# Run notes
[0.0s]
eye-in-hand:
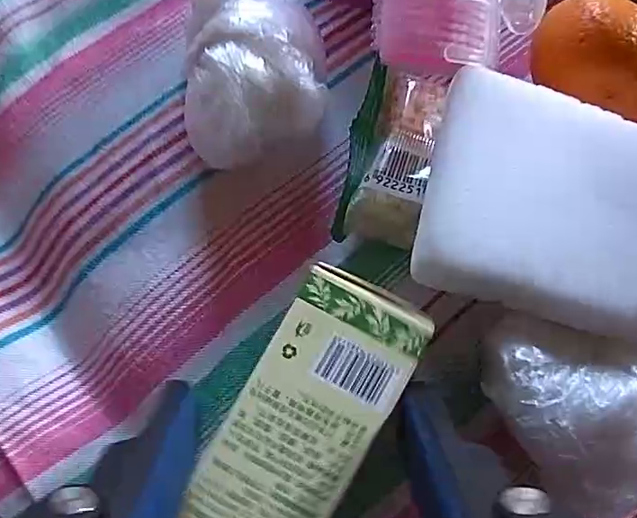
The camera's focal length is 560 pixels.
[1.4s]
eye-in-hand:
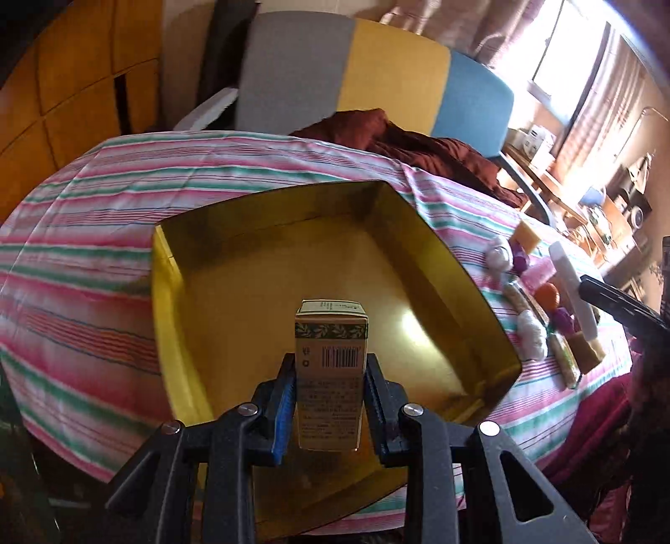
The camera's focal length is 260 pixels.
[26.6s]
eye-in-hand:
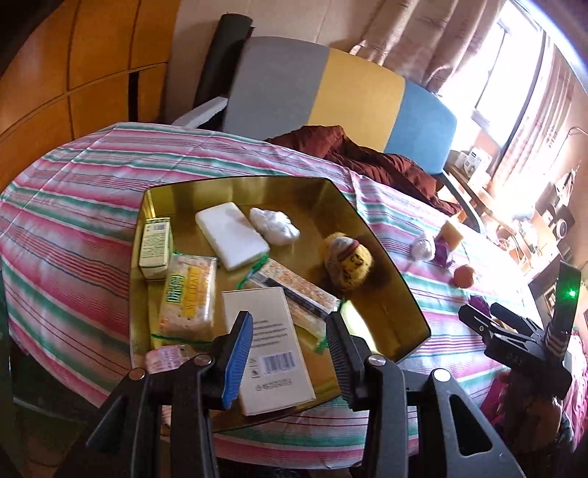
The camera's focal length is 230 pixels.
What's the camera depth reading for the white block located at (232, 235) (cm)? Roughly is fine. The scene depth at the white block located at (232, 235) is 27 centimetres.
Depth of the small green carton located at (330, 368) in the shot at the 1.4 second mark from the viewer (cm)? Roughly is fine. The picture puts the small green carton located at (330, 368) in the shot at the 1.4 second mark at a depth of 11 centimetres.
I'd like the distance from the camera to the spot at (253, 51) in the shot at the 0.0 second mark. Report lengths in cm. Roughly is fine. In camera coordinates, the spot at (253, 51) in the shot at the 0.0 second mark has a depth of 13 centimetres.
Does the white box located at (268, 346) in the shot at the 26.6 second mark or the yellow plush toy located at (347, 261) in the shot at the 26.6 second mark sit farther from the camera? Of the white box located at (268, 346) in the shot at the 26.6 second mark and the yellow plush toy located at (347, 261) in the shot at the 26.6 second mark, the more distant from the viewpoint is the yellow plush toy.
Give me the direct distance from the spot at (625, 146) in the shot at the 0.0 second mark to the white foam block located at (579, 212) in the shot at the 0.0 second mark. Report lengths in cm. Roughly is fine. The spot at (625, 146) in the shot at the 0.0 second mark and the white foam block located at (579, 212) in the shot at the 0.0 second mark are 3 centimetres apart.
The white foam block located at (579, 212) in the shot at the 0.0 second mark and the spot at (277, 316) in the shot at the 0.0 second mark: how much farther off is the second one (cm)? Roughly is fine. The depth of the spot at (277, 316) in the shot at the 0.0 second mark exceeds that of the white foam block located at (579, 212) in the shot at the 0.0 second mark by 3 centimetres.
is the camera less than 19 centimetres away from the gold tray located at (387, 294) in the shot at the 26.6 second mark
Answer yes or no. no
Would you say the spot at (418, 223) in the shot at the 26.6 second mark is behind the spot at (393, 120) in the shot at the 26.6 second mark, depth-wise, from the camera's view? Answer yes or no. no
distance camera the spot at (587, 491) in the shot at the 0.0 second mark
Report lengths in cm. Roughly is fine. The camera sees the spot at (587, 491) in the shot at the 0.0 second mark at a depth of 12 centimetres.
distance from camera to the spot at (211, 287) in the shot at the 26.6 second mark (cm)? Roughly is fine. The distance from the camera to the spot at (211, 287) in the shot at the 26.6 second mark comes out to 22 centimetres.
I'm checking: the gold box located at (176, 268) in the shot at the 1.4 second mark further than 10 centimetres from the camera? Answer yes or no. yes
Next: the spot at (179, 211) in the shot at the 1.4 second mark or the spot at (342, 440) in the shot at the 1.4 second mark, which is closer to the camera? Looking at the spot at (179, 211) in the shot at the 1.4 second mark and the spot at (342, 440) in the shot at the 1.4 second mark, the camera sits closer to the spot at (342, 440) in the shot at the 1.4 second mark.
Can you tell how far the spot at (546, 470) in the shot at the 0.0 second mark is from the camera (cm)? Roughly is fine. The spot at (546, 470) in the shot at the 0.0 second mark lies at roughly 12 centimetres from the camera.
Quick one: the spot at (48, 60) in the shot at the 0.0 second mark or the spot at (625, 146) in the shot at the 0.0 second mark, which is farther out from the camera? Between the spot at (625, 146) in the shot at the 0.0 second mark and the spot at (48, 60) in the shot at the 0.0 second mark, the greater distance from the camera belongs to the spot at (48, 60) in the shot at the 0.0 second mark.
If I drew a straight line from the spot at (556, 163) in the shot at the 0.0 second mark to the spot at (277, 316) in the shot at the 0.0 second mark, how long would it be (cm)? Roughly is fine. A string stretched from the spot at (556, 163) in the shot at the 0.0 second mark to the spot at (277, 316) in the shot at the 0.0 second mark would measure 8 centimetres.
